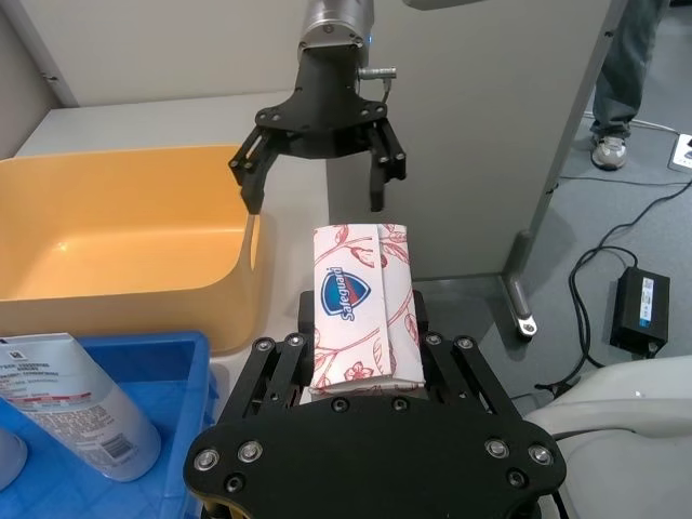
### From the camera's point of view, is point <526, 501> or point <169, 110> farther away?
point <169, 110>

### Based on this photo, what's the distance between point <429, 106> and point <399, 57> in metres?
0.122 meters

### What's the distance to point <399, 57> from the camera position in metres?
0.782 meters

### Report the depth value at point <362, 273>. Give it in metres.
0.150 meters

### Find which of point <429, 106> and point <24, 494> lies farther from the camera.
point <429, 106>

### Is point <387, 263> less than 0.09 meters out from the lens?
no

